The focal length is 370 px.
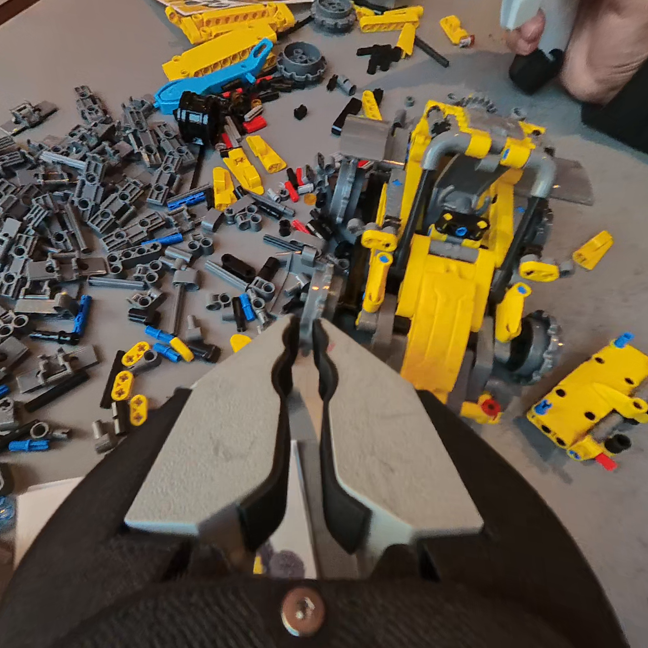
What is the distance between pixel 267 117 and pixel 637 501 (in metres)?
0.336

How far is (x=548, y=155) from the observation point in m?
0.158

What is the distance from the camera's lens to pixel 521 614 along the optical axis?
50 mm

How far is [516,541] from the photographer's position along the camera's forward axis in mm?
60

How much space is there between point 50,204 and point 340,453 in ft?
0.775

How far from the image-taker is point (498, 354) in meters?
0.175

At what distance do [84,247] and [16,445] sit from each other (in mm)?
114

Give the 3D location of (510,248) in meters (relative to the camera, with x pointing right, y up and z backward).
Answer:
(0.083, 0.032, -0.173)

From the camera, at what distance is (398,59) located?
1.113 ft

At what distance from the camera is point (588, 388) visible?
0.637 ft

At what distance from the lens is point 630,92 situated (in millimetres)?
298

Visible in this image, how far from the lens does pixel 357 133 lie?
0.665 ft

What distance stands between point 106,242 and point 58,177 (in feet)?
0.195

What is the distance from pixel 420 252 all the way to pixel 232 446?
135 mm

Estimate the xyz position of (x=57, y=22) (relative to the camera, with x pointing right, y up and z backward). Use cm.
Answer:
(-22.2, 24.6, -31.7)

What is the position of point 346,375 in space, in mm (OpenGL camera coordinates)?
(6, -15, -99)

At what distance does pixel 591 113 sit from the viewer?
1.051ft

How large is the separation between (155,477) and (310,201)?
0.717ft
